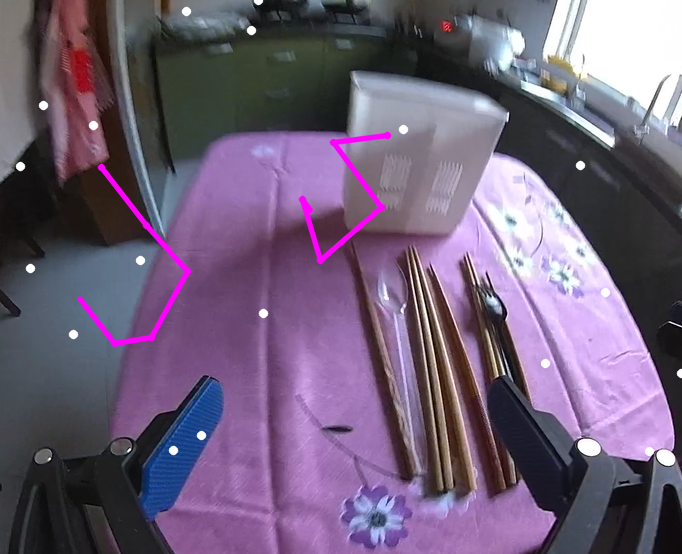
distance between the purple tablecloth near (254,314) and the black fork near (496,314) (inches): 9
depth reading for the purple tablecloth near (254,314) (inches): 10
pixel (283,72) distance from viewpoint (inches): 57
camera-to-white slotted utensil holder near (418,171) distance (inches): 11
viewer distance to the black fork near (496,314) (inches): 11
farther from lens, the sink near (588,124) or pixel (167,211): pixel (167,211)
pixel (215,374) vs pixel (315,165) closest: pixel (215,374)
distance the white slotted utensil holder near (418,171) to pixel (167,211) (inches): 59
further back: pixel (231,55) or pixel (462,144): pixel (231,55)
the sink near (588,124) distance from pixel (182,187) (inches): 74
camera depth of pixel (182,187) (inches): 62
